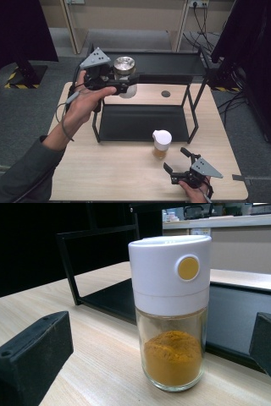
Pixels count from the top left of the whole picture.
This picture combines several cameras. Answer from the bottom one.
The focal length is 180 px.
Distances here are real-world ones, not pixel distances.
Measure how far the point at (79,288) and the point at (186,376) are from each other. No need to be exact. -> 40 cm.
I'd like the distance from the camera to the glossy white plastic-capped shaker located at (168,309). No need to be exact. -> 14 cm.
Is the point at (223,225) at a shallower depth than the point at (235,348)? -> No.
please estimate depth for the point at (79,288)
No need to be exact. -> 50 cm.
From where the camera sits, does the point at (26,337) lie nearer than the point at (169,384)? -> Yes.
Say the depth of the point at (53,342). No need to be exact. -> 8 cm.
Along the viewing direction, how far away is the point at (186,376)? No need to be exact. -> 17 cm.
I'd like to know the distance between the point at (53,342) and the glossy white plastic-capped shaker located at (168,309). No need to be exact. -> 9 cm.
